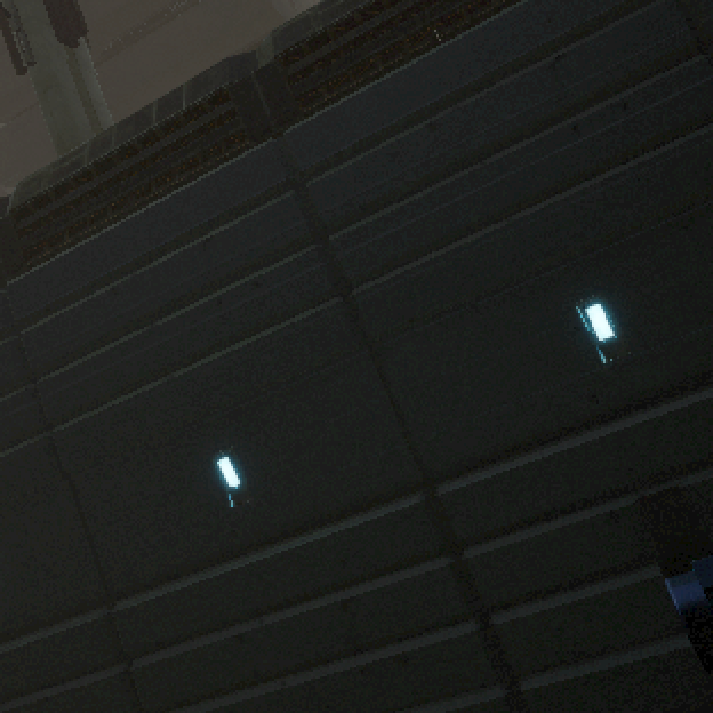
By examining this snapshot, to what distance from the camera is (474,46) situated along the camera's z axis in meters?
10.4

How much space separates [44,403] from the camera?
12.8m

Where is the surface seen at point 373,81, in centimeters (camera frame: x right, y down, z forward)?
(25, -443, 1129)

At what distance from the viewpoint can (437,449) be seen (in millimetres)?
11205

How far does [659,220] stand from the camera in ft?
33.3

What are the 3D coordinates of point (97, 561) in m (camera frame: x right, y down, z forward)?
(-4.58, 3.50, 13.02)

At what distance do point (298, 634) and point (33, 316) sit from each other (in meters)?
7.06

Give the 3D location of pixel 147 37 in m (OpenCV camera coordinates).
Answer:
(-7.24, -11.01, 23.67)

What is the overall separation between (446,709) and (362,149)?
8317 mm

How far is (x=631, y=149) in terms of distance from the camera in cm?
1001

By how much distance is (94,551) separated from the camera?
42.8 feet

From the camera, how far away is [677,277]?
10.2 metres

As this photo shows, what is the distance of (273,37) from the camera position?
12200 mm

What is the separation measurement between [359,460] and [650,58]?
7.11m

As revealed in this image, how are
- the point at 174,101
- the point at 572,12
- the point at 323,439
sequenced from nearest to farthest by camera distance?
1. the point at 572,12
2. the point at 323,439
3. the point at 174,101

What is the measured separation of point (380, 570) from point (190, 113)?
816 centimetres

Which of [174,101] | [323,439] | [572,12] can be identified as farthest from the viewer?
[174,101]

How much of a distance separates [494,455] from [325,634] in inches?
147

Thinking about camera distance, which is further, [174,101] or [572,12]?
[174,101]

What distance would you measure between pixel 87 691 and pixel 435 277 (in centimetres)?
913

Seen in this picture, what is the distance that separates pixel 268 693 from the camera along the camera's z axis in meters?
12.0

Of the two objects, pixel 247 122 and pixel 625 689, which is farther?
pixel 247 122

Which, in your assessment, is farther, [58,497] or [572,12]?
[58,497]
